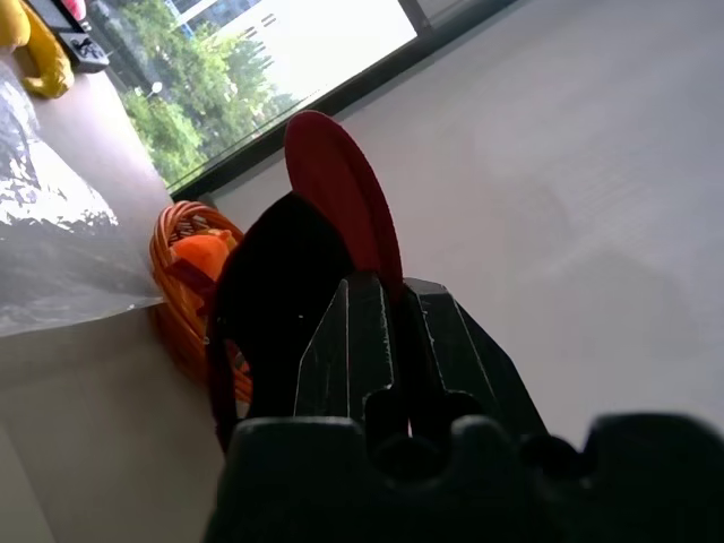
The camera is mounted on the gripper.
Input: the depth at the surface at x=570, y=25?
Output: That's 74.0 cm.
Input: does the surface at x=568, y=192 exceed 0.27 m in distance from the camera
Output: yes
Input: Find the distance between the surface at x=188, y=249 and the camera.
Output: Close to 39.2 cm.
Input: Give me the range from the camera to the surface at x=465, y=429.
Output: It's roughly 6.1 cm from the lens.
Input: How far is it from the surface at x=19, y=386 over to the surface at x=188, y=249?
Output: The distance is about 16.0 cm.
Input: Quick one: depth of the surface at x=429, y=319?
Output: Roughly 7.7 cm.
